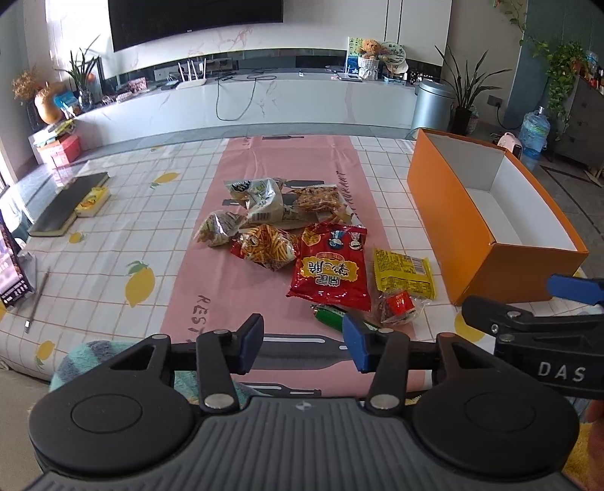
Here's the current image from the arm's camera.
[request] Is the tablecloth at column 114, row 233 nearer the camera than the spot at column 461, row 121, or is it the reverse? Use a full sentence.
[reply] In the depth comparison of the tablecloth at column 114, row 233 and the spot at column 461, row 121, the closer one is the tablecloth at column 114, row 233.
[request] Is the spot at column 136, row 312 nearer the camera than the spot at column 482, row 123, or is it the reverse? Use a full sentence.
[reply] In the depth comparison of the spot at column 136, row 312 and the spot at column 482, row 123, the closer one is the spot at column 136, row 312.
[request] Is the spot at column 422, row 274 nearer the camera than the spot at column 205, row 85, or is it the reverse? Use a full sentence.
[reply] In the depth comparison of the spot at column 422, row 274 and the spot at column 205, row 85, the closer one is the spot at column 422, row 274.
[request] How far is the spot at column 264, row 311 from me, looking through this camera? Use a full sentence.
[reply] The range from the camera to the spot at column 264, row 311 is 31.4 centimeters.
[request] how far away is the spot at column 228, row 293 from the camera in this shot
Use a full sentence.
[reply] Relative to the camera, the spot at column 228, row 293 sits at a depth of 33.0 centimeters.
